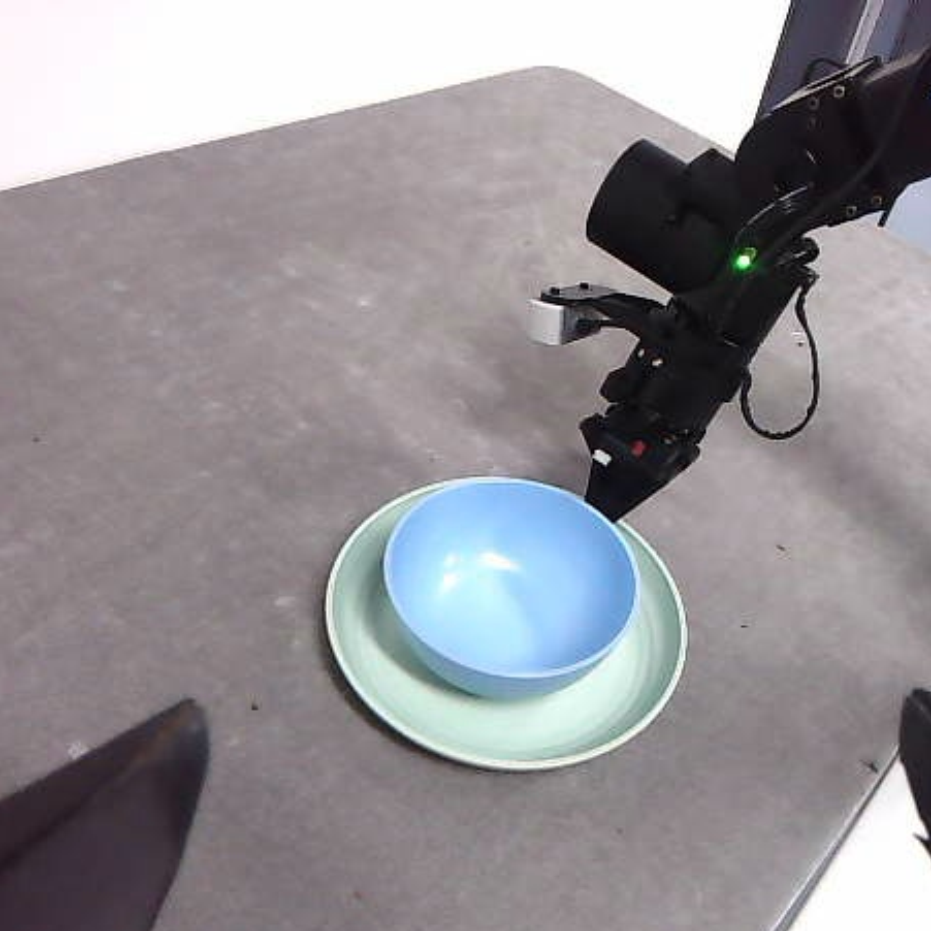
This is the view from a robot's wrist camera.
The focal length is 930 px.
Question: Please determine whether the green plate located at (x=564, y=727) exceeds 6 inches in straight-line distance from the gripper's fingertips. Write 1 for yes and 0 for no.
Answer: 1

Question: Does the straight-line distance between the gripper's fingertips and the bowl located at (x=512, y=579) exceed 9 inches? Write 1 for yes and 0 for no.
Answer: 1

